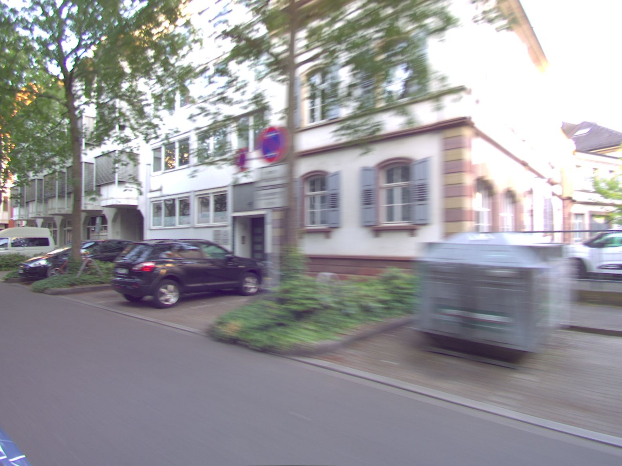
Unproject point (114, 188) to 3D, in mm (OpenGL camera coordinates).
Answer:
(-10726, 2367, -20721)

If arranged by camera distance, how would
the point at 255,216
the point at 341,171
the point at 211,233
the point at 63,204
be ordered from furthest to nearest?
the point at 63,204 → the point at 211,233 → the point at 255,216 → the point at 341,171

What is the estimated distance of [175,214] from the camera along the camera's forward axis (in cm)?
1900

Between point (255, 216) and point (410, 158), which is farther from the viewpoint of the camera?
point (255, 216)

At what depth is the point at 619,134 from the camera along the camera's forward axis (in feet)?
115

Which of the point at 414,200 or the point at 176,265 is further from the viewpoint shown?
the point at 414,200

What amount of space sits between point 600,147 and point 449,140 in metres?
32.6

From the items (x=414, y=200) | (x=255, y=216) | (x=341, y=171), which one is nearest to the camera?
(x=414, y=200)

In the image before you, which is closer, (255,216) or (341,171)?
(341,171)

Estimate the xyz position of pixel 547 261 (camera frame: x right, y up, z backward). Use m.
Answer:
(2.76, -0.32, -4.66)

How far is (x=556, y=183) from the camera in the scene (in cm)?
2101

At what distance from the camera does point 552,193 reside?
20.9 meters

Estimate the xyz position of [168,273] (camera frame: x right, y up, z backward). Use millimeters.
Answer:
(-3327, -914, -8891)

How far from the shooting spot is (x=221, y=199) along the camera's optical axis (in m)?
19.5

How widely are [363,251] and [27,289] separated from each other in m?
11.2

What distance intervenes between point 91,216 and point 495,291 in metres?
27.1

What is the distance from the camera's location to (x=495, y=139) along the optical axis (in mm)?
12170

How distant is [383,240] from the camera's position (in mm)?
11746

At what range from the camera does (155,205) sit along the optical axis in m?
20.9

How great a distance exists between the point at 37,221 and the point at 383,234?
111ft

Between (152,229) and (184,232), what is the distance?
317 cm

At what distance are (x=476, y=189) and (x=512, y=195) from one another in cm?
554

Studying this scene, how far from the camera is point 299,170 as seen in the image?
1388cm
